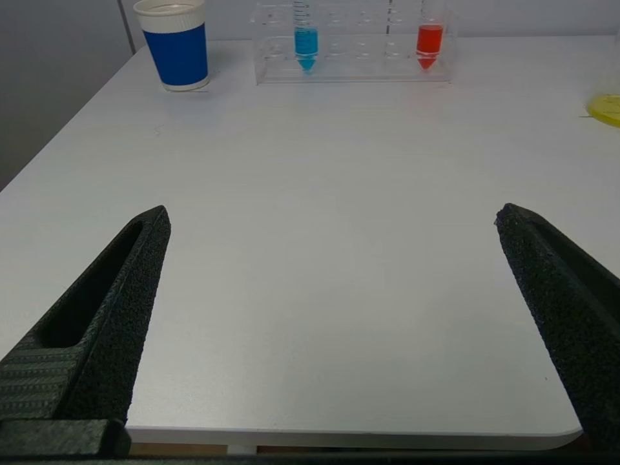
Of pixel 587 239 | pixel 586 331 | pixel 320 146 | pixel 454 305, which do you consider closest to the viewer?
pixel 586 331

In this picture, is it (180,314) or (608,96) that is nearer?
(180,314)

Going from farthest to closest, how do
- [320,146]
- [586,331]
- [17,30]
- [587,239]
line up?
[17,30] > [320,146] > [587,239] > [586,331]

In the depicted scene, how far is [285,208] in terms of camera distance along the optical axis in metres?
0.337

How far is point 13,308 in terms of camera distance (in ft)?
0.881

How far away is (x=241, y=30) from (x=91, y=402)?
0.679 m

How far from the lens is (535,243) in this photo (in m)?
0.102

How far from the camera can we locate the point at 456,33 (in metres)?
0.641

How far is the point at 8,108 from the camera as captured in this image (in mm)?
805

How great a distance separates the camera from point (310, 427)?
0.682 feet

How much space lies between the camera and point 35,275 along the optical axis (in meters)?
0.290

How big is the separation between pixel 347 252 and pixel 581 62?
1.599ft

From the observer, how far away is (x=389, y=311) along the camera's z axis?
0.260 m

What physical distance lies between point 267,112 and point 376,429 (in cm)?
35.6

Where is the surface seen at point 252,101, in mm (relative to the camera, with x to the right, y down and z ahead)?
(-68, -155, 489)

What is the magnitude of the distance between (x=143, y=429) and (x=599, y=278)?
0.694 feet

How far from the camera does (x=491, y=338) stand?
0.243 m

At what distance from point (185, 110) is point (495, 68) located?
1.317ft

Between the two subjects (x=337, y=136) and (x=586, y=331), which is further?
(x=337, y=136)

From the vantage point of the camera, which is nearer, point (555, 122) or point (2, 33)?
point (555, 122)

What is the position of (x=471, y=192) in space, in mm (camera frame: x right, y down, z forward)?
(134, -34, 347)

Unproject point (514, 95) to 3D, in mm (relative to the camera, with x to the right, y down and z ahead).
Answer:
(237, -159, 483)

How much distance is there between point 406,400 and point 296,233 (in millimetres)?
144
